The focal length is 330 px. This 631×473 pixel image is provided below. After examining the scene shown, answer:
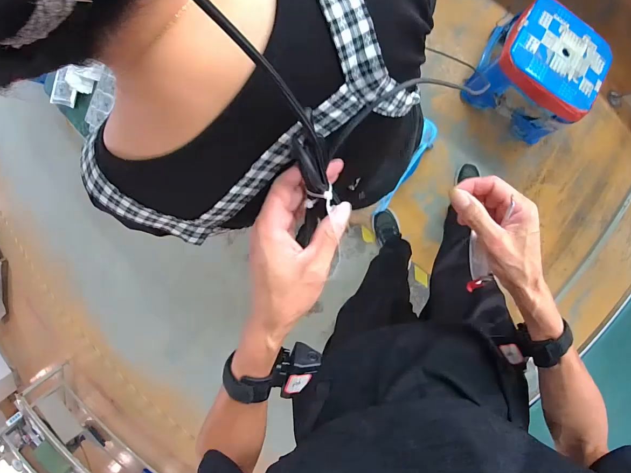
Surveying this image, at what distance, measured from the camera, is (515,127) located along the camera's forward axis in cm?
105.0

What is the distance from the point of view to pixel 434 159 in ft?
3.990

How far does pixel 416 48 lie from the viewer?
0.246 m

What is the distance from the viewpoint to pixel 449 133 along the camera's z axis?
1.166 m

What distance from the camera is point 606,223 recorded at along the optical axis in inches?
42.53

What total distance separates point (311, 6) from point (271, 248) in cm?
18.0

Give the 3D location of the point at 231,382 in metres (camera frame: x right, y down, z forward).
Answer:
(-0.083, 0.141, 0.292)

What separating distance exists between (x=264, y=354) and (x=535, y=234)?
27.7 cm

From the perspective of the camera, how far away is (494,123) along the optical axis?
108.4 cm

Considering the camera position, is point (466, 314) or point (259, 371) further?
point (466, 314)

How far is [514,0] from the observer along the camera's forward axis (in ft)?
3.078

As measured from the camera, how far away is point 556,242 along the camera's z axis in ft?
3.778

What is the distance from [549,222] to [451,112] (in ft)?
2.054

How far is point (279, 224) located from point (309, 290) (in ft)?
0.189

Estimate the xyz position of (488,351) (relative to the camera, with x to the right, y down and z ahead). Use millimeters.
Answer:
(224, 152, 372)

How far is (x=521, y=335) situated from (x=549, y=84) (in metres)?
0.667

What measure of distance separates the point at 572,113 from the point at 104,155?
0.964m

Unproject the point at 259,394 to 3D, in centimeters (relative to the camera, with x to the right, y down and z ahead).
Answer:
(-5.6, 15.3, 29.2)

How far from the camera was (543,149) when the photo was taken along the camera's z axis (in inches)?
41.38
